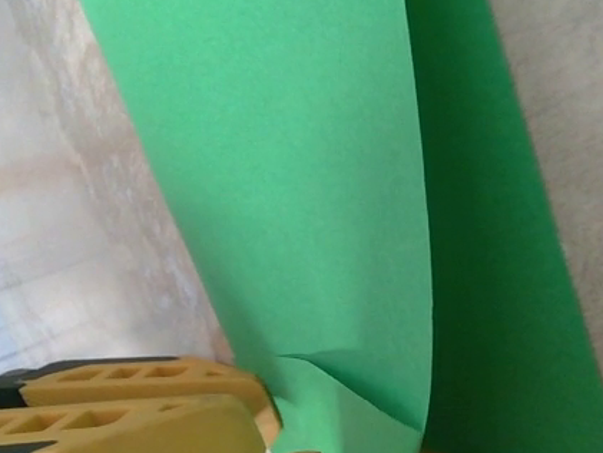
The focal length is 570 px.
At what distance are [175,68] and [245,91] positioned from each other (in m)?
0.03

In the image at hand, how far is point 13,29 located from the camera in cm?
20.1

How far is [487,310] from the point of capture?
0.07 metres

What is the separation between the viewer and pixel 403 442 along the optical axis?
0.08 m

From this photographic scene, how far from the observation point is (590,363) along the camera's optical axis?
0.06m

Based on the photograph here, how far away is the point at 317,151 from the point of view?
0.290ft

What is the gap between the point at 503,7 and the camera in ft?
0.19

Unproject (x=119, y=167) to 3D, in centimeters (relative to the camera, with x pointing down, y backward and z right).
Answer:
(-1.6, -16.4, -5.0)

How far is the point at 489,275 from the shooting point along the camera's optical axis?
0.07 m

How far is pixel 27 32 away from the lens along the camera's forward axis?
0.19 m

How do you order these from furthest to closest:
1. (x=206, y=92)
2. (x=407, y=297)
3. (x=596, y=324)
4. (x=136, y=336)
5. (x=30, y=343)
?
(x=30, y=343) > (x=136, y=336) > (x=206, y=92) > (x=407, y=297) > (x=596, y=324)

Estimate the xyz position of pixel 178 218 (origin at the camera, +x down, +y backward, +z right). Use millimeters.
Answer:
(-2, -142, -30)

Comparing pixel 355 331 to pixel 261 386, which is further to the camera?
pixel 261 386

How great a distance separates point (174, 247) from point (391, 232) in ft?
0.28

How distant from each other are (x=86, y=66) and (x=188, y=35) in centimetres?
6.2

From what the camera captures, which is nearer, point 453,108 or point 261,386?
point 453,108

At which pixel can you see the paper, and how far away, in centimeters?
[288,145], 9.4 centimeters

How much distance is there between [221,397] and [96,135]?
0.300ft
